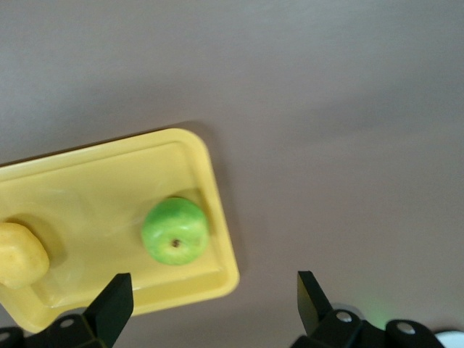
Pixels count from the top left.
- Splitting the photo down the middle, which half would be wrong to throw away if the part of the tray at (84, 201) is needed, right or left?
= left
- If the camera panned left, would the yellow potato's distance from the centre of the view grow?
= no
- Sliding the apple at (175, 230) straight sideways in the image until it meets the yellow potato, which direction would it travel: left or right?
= left
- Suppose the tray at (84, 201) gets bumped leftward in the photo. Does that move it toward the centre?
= no
